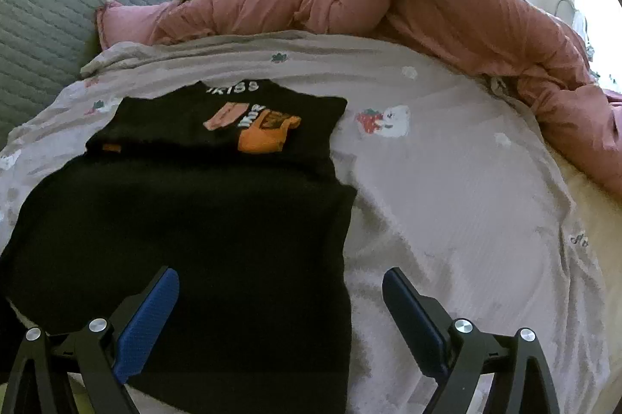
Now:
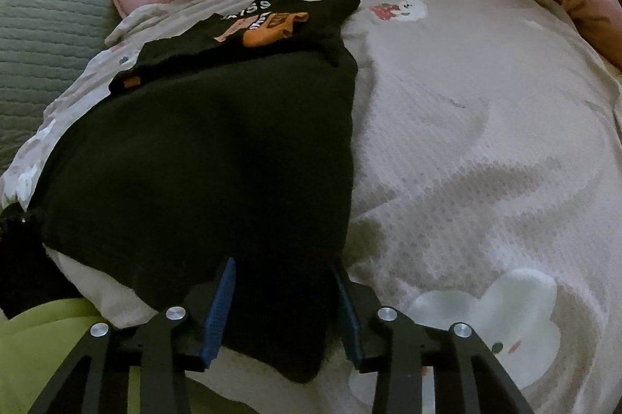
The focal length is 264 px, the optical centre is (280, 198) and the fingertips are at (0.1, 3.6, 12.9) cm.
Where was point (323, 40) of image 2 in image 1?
[317, 165]
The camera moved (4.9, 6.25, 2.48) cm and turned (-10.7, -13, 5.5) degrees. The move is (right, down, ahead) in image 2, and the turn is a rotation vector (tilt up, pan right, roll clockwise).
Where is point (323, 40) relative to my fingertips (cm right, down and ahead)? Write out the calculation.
Same point in image 1: (317, 165)
Lens distortion: too large to triangulate
Estimated depth ≈ 21.7 cm
Right of the camera ≈ 4.1 cm
Down from the camera ≈ -15.1 cm
Offset = (right, down, depth) − fingertips = (4.1, -15.1, 21.7) − (0.1, 3.6, 12.9) = (4.0, -18.7, 8.8) cm
Between the fingers? no
